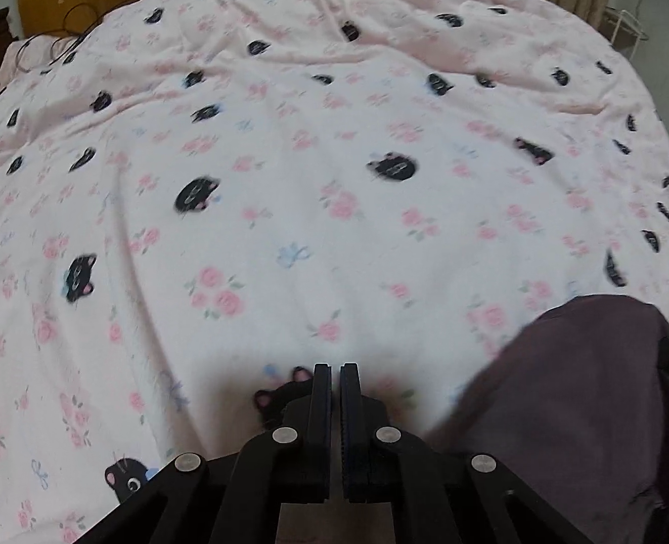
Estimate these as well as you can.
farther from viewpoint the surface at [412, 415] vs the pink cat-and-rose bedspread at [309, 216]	The pink cat-and-rose bedspread at [309, 216].
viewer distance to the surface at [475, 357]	5 inches.
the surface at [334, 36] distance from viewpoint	12 inches.
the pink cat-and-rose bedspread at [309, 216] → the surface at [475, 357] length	4 inches.
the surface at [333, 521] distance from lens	3 inches.
